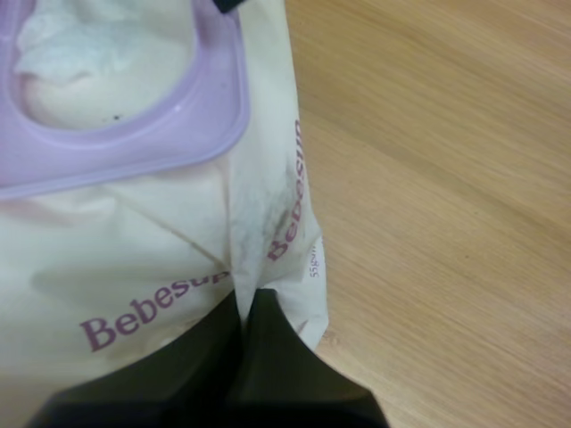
Q: Please tell me the depth of the surface at column 332, row 204 as seen from the camera. Answer in inches.
A: 7.0
Q: Please tell me the depth of the surface at column 498, row 179 as seen from the camera. Answer in inches.
A: 8.1
Q: Please tell me the depth of the surface at column 417, row 17 as seen from the camera. Answer in inches.
A: 10.2
Q: Please tell me the depth of the surface at column 500, row 331 as seen from the camera. Answer in inches.
A: 6.5
Q: Please tell me the depth of the surface at column 540, row 201 as seen from the camera. Answer in inches.
A: 8.1
Q: Please tell me the depth of the surface at column 348, row 366 as seen from the camera. Answer in inches.
A: 5.7
Q: how about the surface at column 389, row 403, is it farther than 3 inches from the camera
Write 1 for yes and 0 for no.
A: 1
Q: what is distance between the surface at column 498, row 179 and the surface at column 332, row 204
Answer in inches.
A: 4.3
